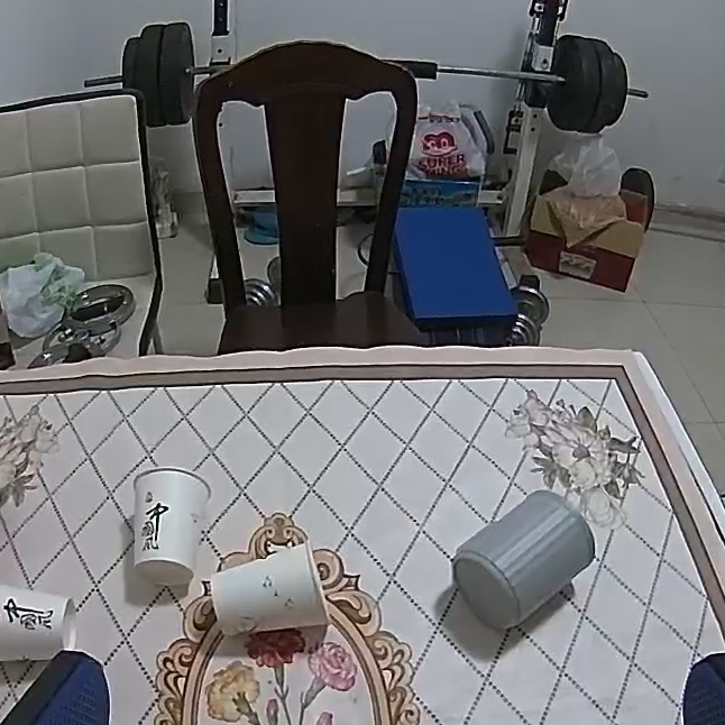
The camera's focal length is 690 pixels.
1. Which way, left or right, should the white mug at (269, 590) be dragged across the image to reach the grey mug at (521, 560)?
right
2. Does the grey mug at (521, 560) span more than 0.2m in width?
Nope
